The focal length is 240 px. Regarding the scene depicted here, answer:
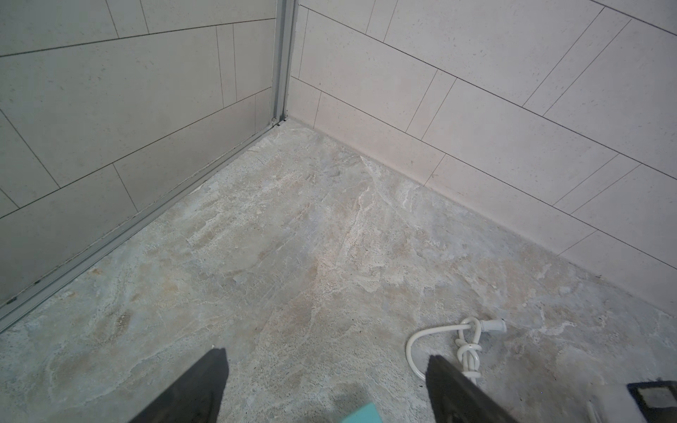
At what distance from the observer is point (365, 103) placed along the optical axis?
1.713 ft

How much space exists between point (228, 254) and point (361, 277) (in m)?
0.193

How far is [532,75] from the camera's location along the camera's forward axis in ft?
1.279

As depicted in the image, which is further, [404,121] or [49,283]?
[404,121]

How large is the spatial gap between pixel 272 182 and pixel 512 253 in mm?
494

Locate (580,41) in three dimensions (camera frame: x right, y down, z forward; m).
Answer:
(0.374, -0.253, 0.349)

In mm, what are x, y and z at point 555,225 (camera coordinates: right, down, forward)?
(494, 1, 509)

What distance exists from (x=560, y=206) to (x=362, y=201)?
413 mm

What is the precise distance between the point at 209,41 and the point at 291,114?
10.24 inches

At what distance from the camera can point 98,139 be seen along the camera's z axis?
0.290 m

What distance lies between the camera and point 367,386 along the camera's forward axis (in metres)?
0.270

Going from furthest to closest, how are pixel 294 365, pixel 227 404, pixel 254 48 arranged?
1. pixel 254 48
2. pixel 294 365
3. pixel 227 404

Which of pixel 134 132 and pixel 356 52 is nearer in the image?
pixel 134 132

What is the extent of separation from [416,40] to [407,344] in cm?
47.5

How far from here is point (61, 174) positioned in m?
0.270

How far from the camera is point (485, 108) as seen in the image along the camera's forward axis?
44.1cm

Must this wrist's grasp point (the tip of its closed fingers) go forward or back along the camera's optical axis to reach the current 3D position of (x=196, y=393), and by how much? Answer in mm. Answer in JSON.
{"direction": "back", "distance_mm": 26}

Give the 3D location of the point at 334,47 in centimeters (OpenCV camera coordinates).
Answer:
(1.5, -34.0, 48.3)

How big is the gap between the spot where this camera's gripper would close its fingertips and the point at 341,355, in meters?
0.211

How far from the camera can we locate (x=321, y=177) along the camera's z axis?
46.8cm

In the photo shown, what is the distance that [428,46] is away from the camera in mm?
422

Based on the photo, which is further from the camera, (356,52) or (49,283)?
(356,52)

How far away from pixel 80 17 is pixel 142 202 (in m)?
0.223

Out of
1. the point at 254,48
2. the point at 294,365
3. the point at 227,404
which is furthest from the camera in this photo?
the point at 254,48

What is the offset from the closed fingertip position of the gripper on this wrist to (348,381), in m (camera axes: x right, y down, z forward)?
(0.025, 0.115, 0.173)

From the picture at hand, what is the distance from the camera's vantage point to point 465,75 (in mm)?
426

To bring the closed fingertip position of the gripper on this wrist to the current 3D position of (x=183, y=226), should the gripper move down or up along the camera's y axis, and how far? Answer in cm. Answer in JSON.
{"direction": "up", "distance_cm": 4.9}
